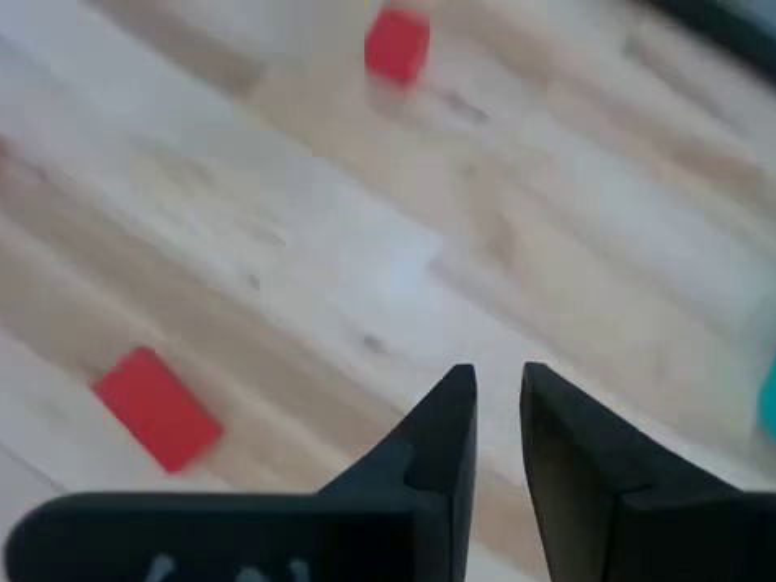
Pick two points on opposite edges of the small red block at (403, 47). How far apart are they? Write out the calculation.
Physical size ≈ 3.8 cm
Edge pixels: (369, 30), (425, 58)
Size in the image = √((425 − 369)² + (58 − 30)²) = 63 px
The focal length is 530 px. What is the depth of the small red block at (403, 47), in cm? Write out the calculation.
Distance = focal length × physical size / size in the image = 530 × 3.8 / 63 = 32.0 cm
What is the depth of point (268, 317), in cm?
30.1
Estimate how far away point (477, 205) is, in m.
0.334
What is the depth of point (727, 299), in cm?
34.1
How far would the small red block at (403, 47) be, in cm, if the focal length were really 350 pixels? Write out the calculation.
Distance = focal length × physical size / size in the image = 350 × 3.8 / 63 = 21.1 cm
